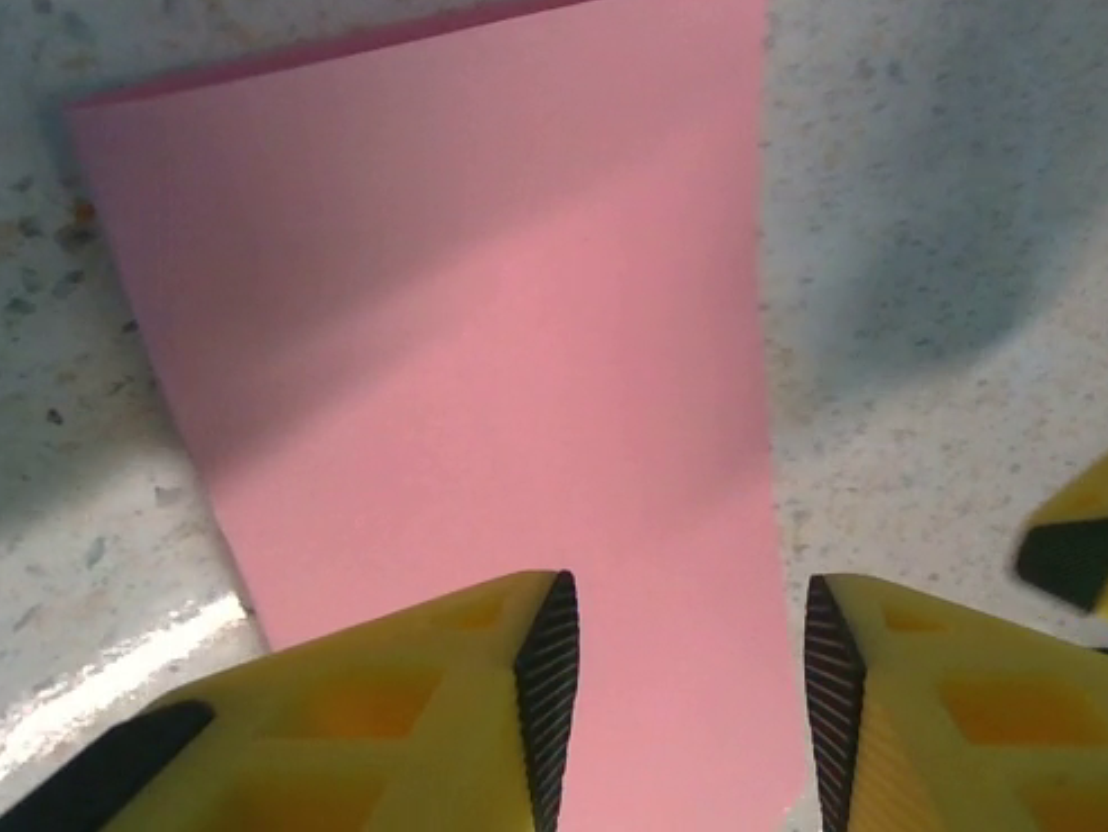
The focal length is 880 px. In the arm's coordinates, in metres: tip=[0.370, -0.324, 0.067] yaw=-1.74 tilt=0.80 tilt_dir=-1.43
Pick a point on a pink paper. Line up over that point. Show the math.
Pink paper: pixel (441, 282)
Spot straight below the gripper: (444, 461)
Error right in the picture ≈ 0.001 m
Error up in the picture ≈ 0.028 m
Picture right, in the arm's axes = (cos(yaw), sin(yaw)) = (cos(-1.74), sin(-1.74)) = (-0.168, -0.986)
Picture up, in the arm's axes = (-sin(yaw), cos(yaw)) = (0.986, -0.168)
Move = error right × picture right + error up × picture up = 0.001 × (-0.168, -0.986) + 0.028 × (0.986, -0.168) = (0.027, -0.006) m
Target = tip + move = (0.370, -0.324) + (0.027, -0.006) = (0.397, -0.330) m
Distance to move = √(0.027² + (-0.006)²) = 0.028 m
Lined up to begin with (within 0.02 m)? 0.028 ≥ 0.02, so no
